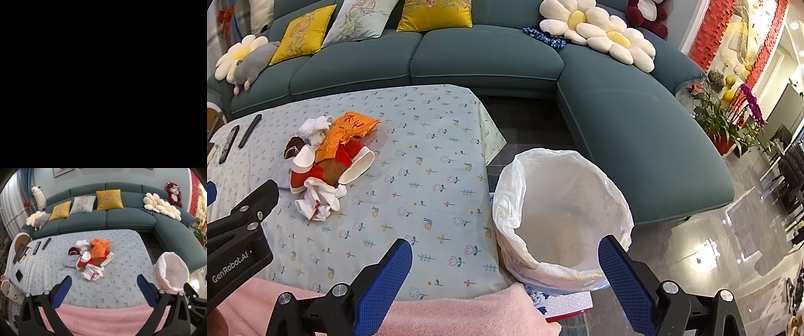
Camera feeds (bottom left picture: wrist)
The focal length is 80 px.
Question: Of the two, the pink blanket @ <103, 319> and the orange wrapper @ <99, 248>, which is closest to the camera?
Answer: pink blanket

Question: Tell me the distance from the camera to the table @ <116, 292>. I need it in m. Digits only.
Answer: 0.302

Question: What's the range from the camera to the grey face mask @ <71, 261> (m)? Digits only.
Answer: 0.418

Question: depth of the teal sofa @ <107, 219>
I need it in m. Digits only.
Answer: 0.956

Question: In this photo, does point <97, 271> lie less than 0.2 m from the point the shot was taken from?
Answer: no

